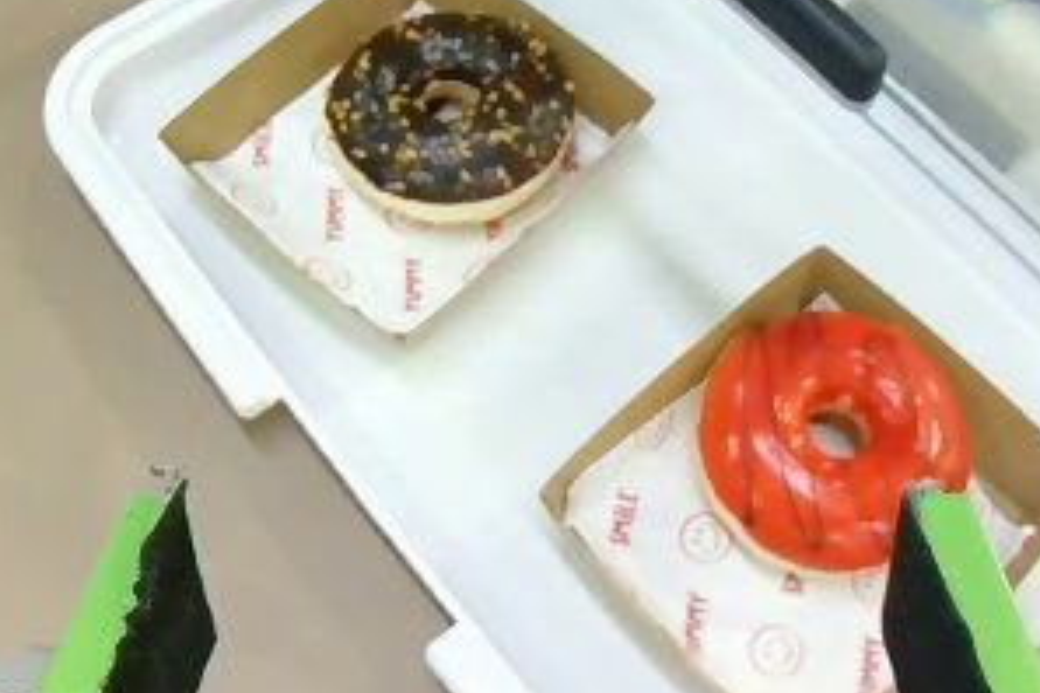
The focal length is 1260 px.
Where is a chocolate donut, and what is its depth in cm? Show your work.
Location: (453, 106)
Edge pixels: (327, 119), (572, 119)
Size in the image = 572 - 327 = 245 px
True size ≈ 9.3 cm
Depth = focal length * true size / size in the image = 1260 * 9.3 / 245 = 47.8 cm
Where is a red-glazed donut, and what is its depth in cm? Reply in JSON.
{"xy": [817, 509], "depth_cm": 38.6}
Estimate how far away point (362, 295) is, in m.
0.458
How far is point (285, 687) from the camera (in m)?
0.385
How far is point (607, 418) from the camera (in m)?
0.437
